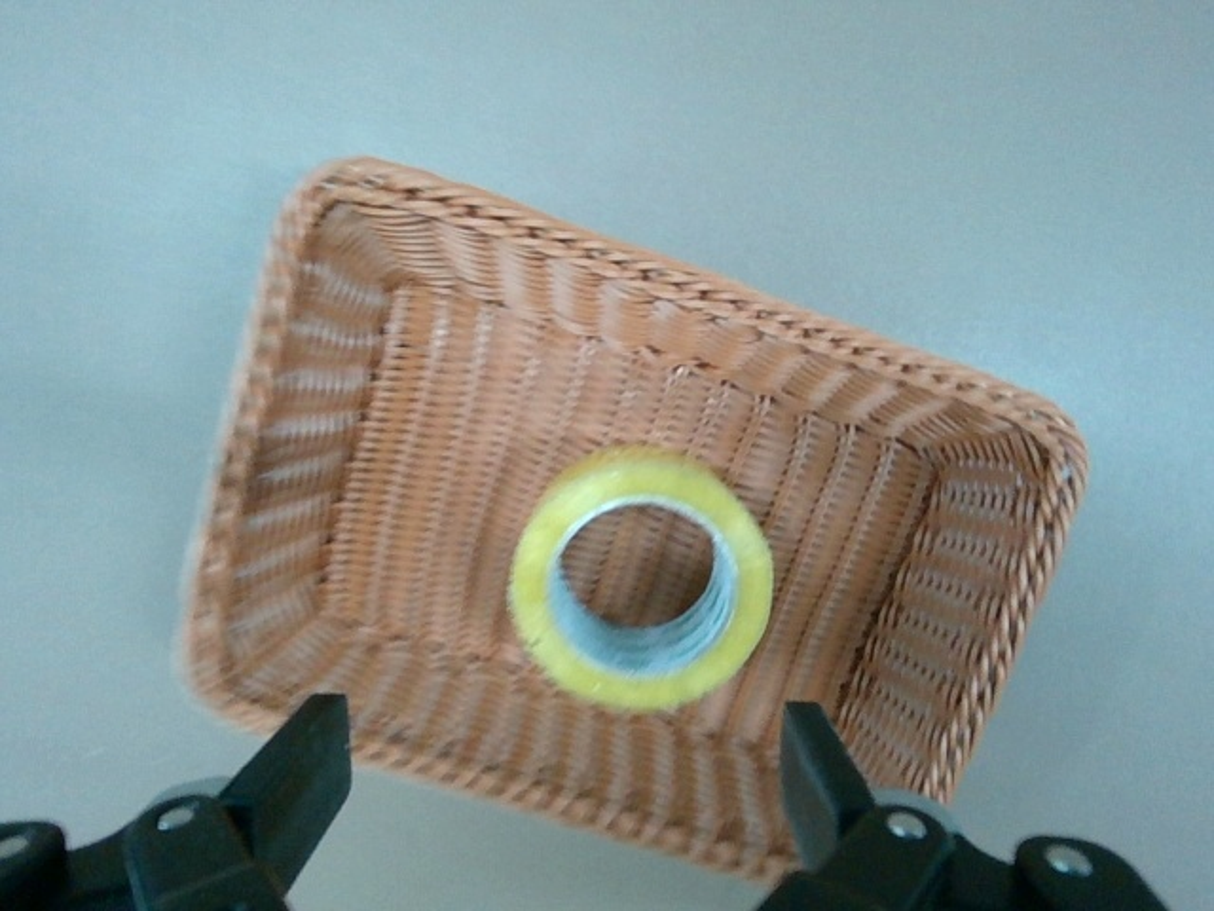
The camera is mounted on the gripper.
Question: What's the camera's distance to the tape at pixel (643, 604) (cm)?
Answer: roughly 37.3cm

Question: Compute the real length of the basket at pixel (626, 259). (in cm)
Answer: roughly 34.4cm

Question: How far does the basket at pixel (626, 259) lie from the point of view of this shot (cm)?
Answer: roughly 28.8cm

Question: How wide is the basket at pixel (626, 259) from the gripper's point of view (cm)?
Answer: roughly 24.4cm

